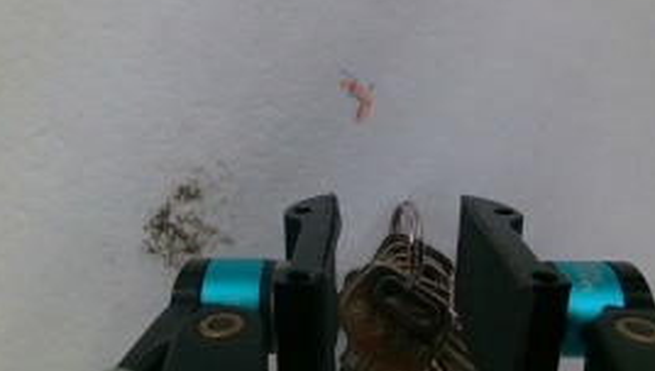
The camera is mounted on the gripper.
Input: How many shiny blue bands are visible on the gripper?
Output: There are two shiny blue bands visible on the gripper.
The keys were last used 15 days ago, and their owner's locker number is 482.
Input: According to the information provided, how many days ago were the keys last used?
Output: The keys were last used 15 days ago.
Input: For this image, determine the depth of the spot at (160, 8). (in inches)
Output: 5.4
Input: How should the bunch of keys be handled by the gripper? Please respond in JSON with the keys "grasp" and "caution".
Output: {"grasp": "Close the jaws evenly on both sides of the bunch and hold it firmly.", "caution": "Ensure that loose keys do not slip out or catch on other objects."}
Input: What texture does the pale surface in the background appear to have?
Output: Slightly bumpy and dimpled
